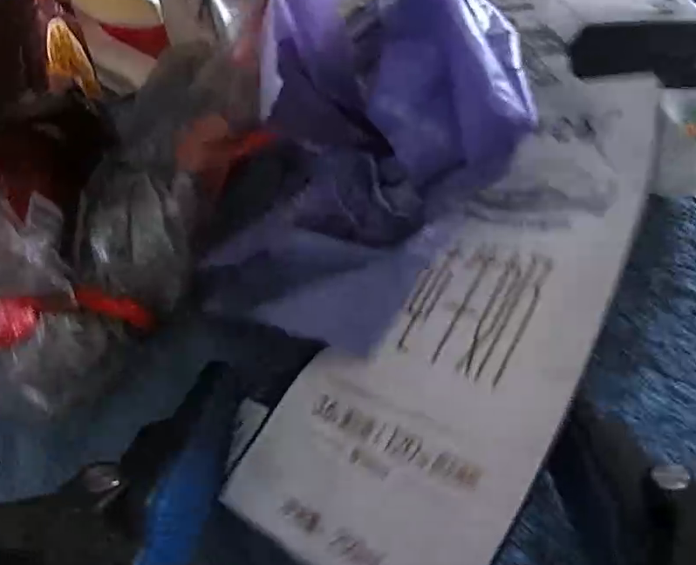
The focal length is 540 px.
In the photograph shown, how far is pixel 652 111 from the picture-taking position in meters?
0.112

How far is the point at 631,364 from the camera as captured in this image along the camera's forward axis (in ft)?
0.464

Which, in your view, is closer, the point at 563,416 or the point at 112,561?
the point at 112,561

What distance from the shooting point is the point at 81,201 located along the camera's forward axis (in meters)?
0.139

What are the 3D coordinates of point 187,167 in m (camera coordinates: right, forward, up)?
(-0.042, 0.134, 0.029)

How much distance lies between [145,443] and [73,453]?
0.183ft

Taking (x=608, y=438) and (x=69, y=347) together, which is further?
(x=69, y=347)

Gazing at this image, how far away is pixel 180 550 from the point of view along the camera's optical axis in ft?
0.257

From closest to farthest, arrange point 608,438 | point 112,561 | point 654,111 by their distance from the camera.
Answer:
point 112,561
point 608,438
point 654,111

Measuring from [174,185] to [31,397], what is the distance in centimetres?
6.7

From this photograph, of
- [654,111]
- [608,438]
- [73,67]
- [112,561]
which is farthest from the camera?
[73,67]

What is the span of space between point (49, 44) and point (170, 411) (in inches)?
4.14

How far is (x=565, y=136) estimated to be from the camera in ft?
0.387

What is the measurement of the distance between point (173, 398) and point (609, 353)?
0.123m

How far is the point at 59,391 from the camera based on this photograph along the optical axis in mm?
118

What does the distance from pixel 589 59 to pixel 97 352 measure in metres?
0.147

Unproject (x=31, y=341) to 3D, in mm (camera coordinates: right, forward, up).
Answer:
(-79, 117, -16)

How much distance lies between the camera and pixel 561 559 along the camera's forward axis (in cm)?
11.5

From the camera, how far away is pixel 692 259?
0.517 feet

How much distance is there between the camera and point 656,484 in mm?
71

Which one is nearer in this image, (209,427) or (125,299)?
(209,427)

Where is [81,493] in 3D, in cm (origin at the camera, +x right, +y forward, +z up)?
(-4.3, 7.4, -3.5)

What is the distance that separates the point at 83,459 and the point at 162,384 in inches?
1.24
